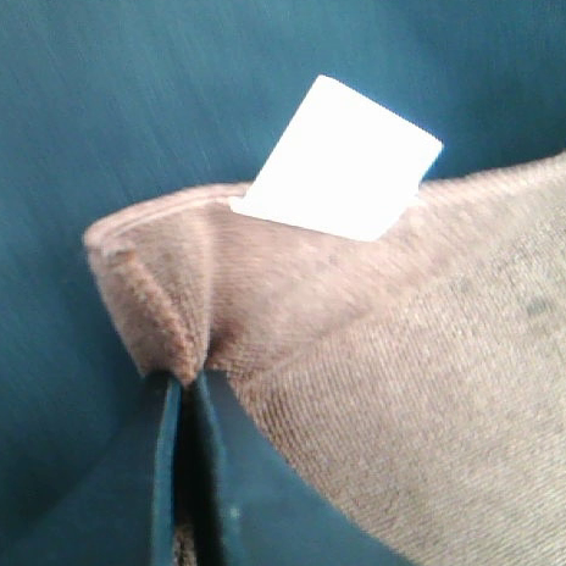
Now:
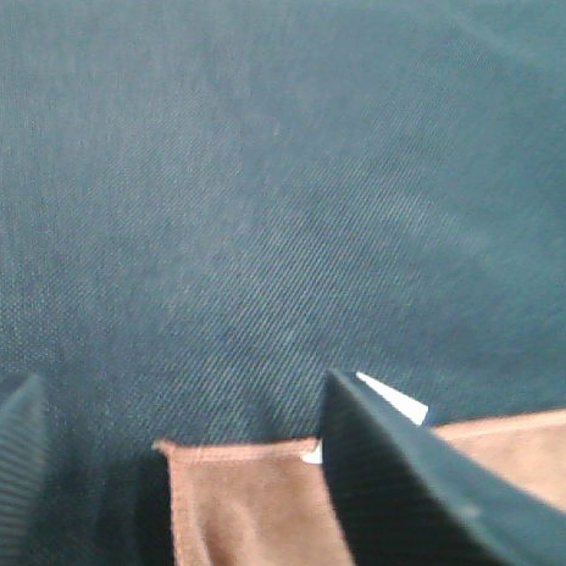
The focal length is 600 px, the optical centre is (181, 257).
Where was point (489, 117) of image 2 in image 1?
out of view
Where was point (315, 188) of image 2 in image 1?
out of view
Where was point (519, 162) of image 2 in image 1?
out of view
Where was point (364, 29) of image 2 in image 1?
out of view
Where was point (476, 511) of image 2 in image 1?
on the gripper
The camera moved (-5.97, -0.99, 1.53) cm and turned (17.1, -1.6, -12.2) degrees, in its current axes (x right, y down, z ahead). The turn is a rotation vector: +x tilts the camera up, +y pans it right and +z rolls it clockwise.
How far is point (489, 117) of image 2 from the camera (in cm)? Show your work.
In image 1: out of view, so can't triangulate
Depth by eye ≈ 33.8 cm
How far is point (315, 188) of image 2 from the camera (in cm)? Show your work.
In image 1: out of view, so can't triangulate
Depth by eye ≈ 30.4 cm
